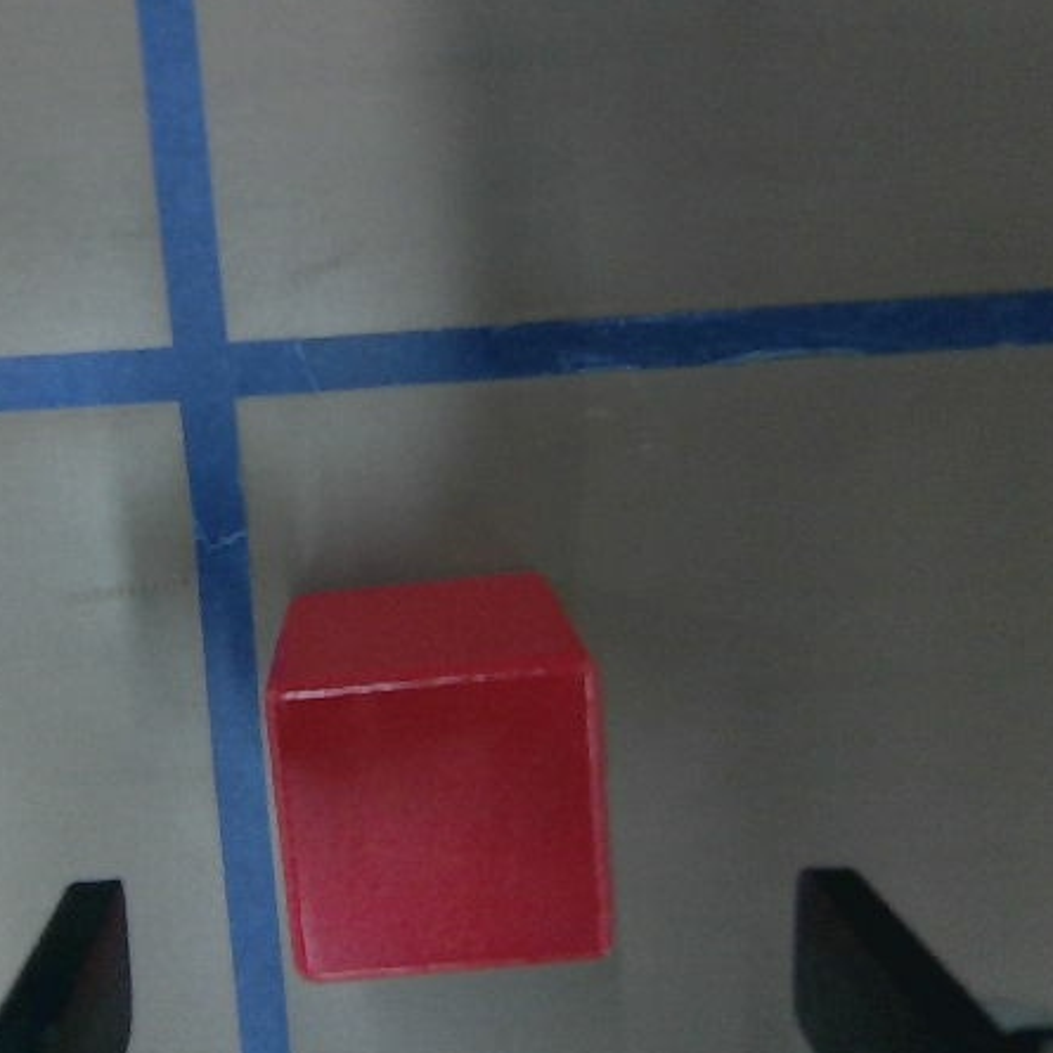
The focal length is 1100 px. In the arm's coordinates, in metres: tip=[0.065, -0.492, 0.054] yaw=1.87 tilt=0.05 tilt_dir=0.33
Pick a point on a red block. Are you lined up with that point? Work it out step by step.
Red block: at (434, 708)
Where the gripper would land: (452, 891)
Offset right in the image ≈ -0.003 m
Offset up in the image ≈ 0.028 m
Image right, in the arm's axes = (cos(yaw), sin(yaw)) = (cos(1.87), sin(1.87)) = (-0.295, 0.956)
Image up, in the arm's axes = (-sin(yaw), cos(yaw)) = (-0.956, -0.295)
Move = offset right × image right + offset up × image up = -0.003 × (-0.295, 0.956) + 0.028 × (-0.956, -0.295) = (-0.026, -0.011) m
Target = tip + move = (0.065, -0.492) + (-0.026, -0.011) = (0.039, -0.503) m
Distance to move = √((-0.026)² + (-0.011)²) = 0.028 m
Lined up (within 0.02 m)? 0.028 ≥ 0.02, so no
